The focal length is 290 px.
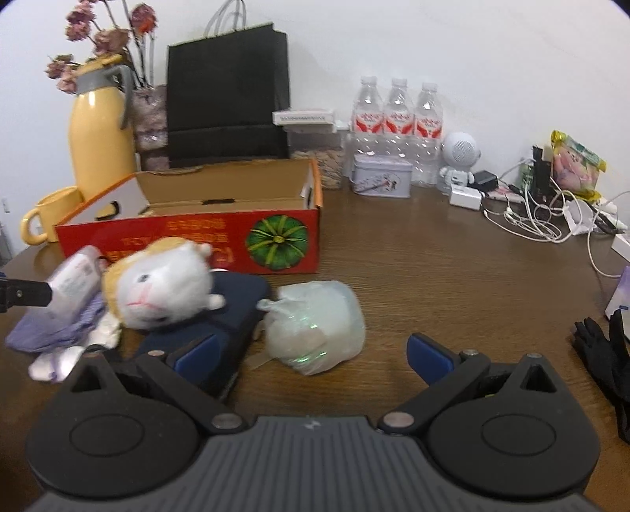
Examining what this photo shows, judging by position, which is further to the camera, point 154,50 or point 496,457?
point 154,50

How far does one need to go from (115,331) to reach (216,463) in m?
0.22

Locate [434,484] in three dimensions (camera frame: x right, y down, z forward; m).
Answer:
(0.020, 0.037, 0.036)

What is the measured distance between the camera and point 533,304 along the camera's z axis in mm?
246

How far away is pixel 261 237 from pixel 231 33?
0.45 meters

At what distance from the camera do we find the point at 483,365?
2.99 inches

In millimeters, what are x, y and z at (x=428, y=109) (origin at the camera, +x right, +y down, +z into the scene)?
(229, -309, 498)

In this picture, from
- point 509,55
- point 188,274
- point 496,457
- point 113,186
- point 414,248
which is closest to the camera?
point 496,457

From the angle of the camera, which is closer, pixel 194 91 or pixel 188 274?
pixel 188 274

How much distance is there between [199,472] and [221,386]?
5.58 inches

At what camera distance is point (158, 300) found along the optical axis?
15.4 centimetres

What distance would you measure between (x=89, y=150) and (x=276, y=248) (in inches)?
17.33

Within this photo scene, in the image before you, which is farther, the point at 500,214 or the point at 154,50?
the point at 154,50

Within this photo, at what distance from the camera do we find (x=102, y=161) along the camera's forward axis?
1.369ft

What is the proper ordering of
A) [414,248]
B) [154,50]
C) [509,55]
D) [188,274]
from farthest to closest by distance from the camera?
[154,50] > [509,55] > [414,248] > [188,274]

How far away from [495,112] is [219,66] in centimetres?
59.1

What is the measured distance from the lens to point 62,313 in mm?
184

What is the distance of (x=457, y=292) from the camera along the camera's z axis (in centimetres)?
27.0

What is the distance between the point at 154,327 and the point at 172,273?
0.153ft

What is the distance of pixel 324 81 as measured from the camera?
0.54 metres

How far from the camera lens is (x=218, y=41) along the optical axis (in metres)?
0.43

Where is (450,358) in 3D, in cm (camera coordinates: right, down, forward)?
(5.0, 3.4, 9.6)

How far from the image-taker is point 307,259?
28.7cm
